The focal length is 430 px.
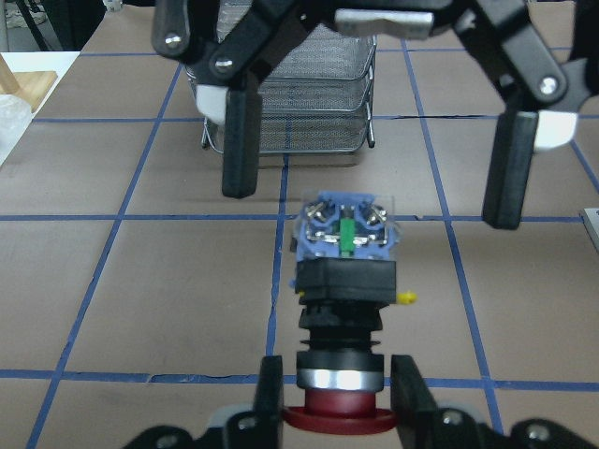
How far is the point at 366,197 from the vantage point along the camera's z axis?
15.1 cm

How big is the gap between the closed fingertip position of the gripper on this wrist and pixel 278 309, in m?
0.38

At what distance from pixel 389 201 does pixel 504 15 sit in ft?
1.70

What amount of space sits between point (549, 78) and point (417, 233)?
491mm

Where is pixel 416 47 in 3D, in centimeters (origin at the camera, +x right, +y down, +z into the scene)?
(24.5, -38.5, 93.2)

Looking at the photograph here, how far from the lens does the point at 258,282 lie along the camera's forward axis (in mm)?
562

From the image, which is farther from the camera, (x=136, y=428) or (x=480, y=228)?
(x=480, y=228)

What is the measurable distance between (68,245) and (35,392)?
8.19 inches

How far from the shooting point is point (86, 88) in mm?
863

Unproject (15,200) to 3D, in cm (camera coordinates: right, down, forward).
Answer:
(-44.3, -4.0, 66.9)

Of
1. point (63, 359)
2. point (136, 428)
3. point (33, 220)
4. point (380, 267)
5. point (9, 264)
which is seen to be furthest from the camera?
point (33, 220)

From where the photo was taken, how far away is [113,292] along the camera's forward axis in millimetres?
558

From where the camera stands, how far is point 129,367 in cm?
49.3

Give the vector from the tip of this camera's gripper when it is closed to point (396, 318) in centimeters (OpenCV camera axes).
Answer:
(10.1, 5.4, 36.4)

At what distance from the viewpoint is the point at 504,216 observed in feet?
0.47

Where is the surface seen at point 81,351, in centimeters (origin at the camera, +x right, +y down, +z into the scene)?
(-25.7, 14.6, 50.7)

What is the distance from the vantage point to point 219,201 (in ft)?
2.15

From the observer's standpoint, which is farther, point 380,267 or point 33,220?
point 33,220

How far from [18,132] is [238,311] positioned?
0.58m

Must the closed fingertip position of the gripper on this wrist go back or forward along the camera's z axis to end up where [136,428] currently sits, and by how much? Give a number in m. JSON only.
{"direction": "forward", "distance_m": 0.290}

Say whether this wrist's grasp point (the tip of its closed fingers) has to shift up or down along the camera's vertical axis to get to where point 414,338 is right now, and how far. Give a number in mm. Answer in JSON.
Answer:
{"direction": "down", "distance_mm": 73}

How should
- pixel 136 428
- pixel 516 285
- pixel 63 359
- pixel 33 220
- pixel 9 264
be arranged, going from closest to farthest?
1. pixel 136 428
2. pixel 63 359
3. pixel 516 285
4. pixel 9 264
5. pixel 33 220

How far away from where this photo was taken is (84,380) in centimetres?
48.5

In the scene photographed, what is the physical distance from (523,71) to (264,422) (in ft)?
0.41

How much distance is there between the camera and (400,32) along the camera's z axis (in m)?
0.14

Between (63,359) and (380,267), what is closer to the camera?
(380,267)

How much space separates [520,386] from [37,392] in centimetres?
52.8
